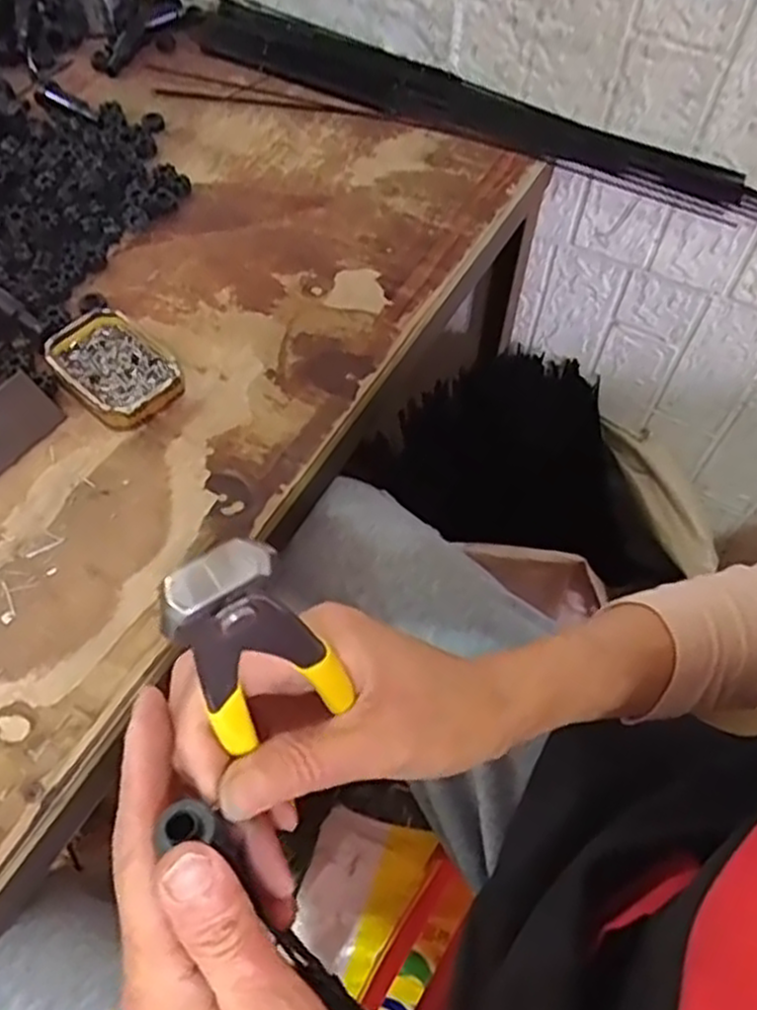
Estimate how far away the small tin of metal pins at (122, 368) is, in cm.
49.7
